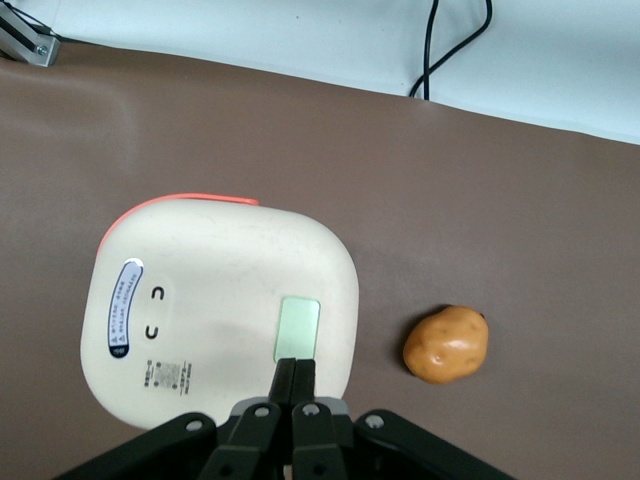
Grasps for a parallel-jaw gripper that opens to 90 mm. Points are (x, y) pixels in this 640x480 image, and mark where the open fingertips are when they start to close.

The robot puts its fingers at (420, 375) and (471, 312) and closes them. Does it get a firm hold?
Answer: No

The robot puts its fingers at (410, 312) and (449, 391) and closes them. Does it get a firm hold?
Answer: Yes

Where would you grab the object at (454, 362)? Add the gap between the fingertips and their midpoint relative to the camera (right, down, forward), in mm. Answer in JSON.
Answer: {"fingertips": [[427, 305], [461, 384]], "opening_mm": 87, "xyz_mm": [126, 109, 402]}

